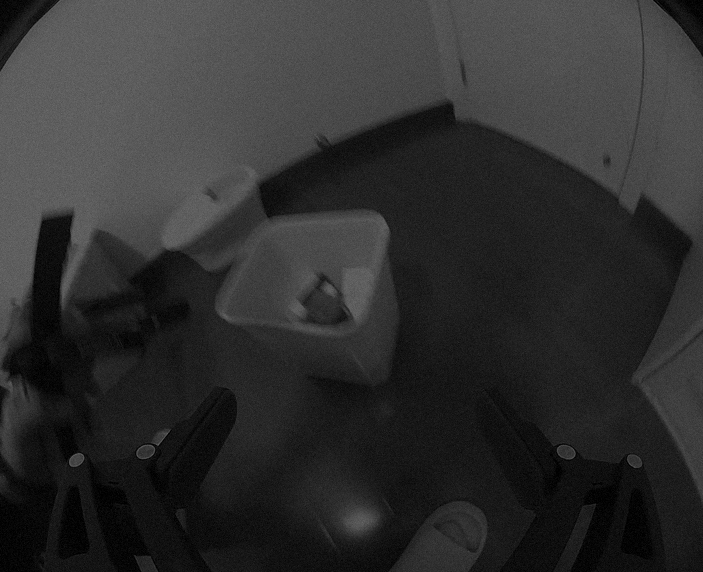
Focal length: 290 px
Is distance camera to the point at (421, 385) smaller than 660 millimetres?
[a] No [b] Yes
[b]

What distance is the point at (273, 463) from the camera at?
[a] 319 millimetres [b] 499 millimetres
[b]

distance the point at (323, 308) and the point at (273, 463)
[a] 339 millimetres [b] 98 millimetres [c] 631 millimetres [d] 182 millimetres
[a]

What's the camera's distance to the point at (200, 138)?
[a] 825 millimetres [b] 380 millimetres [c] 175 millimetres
[a]

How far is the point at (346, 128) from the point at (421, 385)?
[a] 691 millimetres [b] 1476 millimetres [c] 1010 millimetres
[c]

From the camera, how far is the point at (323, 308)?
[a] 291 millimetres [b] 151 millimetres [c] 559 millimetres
[c]

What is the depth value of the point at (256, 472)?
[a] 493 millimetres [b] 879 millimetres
[a]

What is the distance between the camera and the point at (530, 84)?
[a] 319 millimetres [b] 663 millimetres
[b]

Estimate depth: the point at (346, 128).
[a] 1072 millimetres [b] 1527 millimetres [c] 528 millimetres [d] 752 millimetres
[a]

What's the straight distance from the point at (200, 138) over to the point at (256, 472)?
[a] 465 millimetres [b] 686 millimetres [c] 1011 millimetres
[c]

